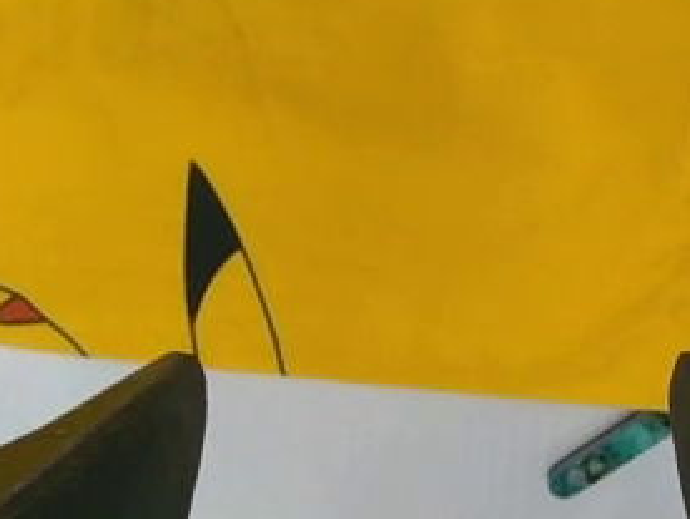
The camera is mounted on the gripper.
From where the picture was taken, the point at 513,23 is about 0.329 meters away.
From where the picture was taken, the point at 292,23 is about 0.343 meters away.
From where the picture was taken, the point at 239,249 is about 0.367 meters away.
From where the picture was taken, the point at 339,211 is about 0.356 meters away.
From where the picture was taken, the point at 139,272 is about 0.377 meters away.
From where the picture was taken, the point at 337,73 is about 0.344 meters away.
